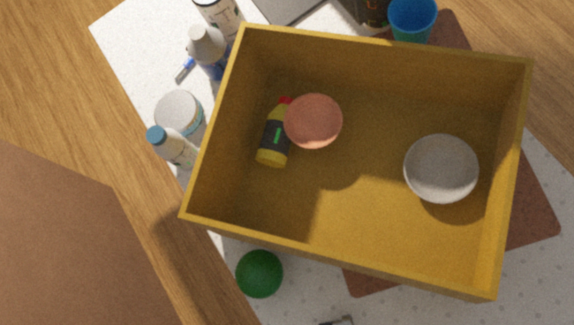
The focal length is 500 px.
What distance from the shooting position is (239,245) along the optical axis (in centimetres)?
81.9

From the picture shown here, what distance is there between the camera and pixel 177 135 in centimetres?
79.3

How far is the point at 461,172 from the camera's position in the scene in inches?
30.25

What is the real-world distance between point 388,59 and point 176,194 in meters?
0.99

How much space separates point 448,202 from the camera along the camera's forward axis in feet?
2.43

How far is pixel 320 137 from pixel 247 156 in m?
0.13

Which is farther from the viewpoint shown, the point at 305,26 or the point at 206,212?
the point at 305,26

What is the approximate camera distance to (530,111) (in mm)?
1383

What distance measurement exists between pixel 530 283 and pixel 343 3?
47.5 cm

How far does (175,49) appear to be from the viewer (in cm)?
95.4

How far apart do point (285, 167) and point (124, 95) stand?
3.398 feet

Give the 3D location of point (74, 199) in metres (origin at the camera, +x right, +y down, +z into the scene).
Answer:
(-0.549, 0.095, 1.301)

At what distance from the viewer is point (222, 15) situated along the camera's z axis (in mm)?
853

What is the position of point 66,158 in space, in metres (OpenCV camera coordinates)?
(-0.730, -0.013, 1.665)

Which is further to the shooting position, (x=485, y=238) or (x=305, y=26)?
(x=305, y=26)

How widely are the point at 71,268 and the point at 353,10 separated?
2.635 feet

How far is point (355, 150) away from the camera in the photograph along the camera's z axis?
819 millimetres

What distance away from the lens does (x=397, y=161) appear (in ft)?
2.62

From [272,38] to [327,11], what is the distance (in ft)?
0.68

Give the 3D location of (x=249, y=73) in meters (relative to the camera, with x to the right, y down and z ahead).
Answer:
(-0.059, -0.139, 0.786)
